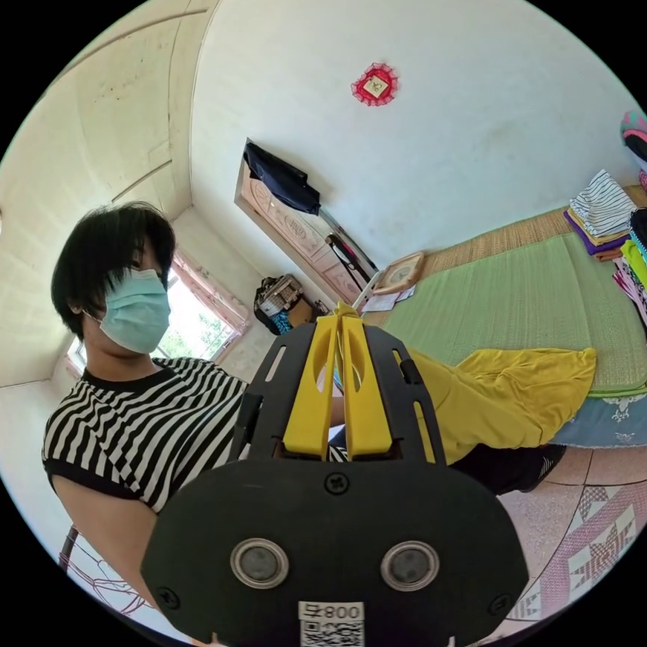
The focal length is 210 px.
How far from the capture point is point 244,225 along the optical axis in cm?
270.5

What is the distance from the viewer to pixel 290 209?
2.029 meters

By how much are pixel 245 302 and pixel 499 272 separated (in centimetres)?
353.6

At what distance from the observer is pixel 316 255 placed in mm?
2435

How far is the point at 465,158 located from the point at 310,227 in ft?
5.208

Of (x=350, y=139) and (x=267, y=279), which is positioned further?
(x=267, y=279)

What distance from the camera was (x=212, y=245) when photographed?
128.88 inches

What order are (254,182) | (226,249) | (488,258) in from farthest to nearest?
(226,249)
(254,182)
(488,258)

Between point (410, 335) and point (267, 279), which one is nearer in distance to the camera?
point (410, 335)

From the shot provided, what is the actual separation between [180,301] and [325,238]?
2.866 m

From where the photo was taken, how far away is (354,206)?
1.532m

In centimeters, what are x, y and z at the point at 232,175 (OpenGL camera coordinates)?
(-109.5, 172.0, -195.6)

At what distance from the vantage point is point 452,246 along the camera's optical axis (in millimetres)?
1253

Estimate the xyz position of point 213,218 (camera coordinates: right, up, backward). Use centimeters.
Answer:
(-191.7, 179.1, -303.8)

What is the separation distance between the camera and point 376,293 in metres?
1.610

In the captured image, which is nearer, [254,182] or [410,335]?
[410,335]

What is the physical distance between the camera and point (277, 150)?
141.7 centimetres

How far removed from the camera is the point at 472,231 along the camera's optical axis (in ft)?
3.566

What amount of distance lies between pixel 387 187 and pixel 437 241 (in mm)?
543

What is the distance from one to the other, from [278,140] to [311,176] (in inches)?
17.65

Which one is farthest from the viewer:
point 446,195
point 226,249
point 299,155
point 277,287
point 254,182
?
point 226,249

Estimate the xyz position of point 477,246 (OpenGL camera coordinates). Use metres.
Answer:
(0.954, 0.480, -1.021)

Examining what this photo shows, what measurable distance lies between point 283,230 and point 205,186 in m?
1.521
